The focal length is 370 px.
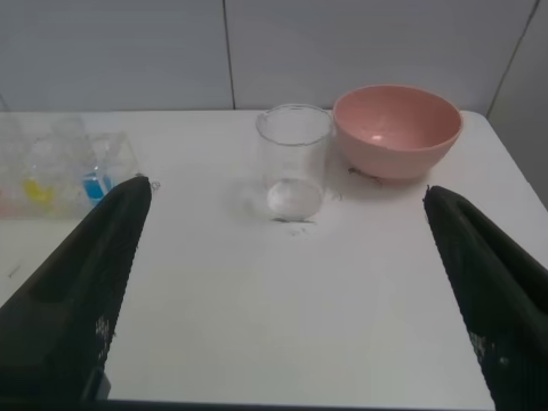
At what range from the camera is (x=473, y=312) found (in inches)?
3.78

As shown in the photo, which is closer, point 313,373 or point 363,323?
point 313,373

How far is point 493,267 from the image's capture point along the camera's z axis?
0.293 ft

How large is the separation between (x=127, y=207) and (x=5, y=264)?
39.1 cm

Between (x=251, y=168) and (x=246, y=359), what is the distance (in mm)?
258

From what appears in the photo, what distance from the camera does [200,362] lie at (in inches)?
12.22

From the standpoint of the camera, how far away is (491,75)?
0.554m

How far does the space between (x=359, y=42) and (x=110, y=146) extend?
36.4 centimetres

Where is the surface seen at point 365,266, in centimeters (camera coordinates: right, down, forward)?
(9.3, 6.2, 38.0)

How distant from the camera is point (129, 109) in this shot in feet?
2.027

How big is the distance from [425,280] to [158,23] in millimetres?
480

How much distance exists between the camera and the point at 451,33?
0.515 m

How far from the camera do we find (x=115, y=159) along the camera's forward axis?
429 millimetres

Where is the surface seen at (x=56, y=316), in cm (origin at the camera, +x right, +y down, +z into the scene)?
(-4.2, 2.2, 6.9)

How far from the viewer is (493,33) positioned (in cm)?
51.3

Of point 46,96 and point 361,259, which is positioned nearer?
point 361,259

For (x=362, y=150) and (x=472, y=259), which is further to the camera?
(x=362, y=150)

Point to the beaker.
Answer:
(292, 160)
